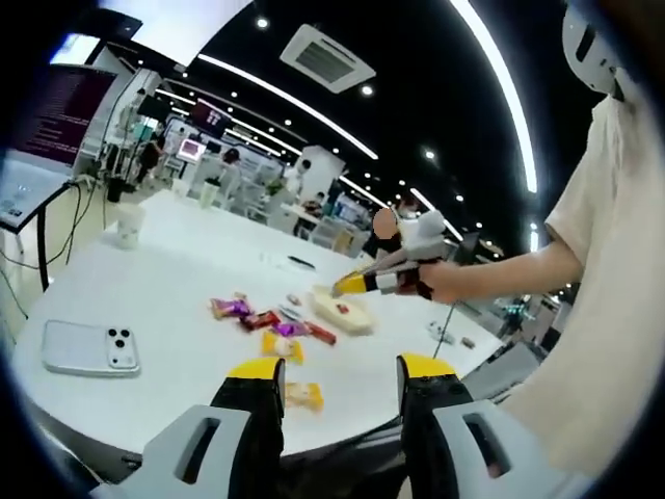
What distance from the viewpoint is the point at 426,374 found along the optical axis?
0.08m

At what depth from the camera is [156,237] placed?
1.403 feet

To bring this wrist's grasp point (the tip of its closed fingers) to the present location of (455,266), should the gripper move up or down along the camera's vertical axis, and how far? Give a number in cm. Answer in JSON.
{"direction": "up", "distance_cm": 3.0}

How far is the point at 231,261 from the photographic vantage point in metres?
0.56

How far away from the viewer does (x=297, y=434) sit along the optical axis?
0.20 m

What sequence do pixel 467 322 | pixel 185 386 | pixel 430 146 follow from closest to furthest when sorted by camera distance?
pixel 185 386
pixel 467 322
pixel 430 146

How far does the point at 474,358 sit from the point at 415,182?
489.3 centimetres

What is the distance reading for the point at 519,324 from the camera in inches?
136.78

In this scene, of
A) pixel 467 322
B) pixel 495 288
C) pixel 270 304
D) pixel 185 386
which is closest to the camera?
pixel 185 386

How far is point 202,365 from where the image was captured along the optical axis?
221 mm

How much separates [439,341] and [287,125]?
5.71m

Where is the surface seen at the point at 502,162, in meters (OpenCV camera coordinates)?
(2.480, -1.365, 2.392)

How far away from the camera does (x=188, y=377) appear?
189mm

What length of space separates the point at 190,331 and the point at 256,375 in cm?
26.2

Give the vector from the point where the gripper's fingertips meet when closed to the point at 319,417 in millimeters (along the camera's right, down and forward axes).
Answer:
(-21, 170, 113)

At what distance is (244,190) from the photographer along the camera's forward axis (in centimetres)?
264.1

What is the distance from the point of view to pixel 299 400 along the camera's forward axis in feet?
0.81

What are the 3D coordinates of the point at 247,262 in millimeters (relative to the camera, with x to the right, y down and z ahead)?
(-265, 26, 620)

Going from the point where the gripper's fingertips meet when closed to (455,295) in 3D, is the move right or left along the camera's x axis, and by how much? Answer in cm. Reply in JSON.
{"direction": "right", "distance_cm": 19.0}

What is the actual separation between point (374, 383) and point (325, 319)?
0.21 meters

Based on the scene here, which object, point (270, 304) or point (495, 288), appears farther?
point (270, 304)

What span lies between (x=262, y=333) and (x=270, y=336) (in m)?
0.03

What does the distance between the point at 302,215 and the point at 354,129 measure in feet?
7.37

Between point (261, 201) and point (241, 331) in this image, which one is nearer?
point (241, 331)

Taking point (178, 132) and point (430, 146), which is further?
point (178, 132)

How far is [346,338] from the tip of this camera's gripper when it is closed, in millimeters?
397

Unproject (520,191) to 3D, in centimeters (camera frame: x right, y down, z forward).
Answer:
(311.2, -105.4, 265.8)
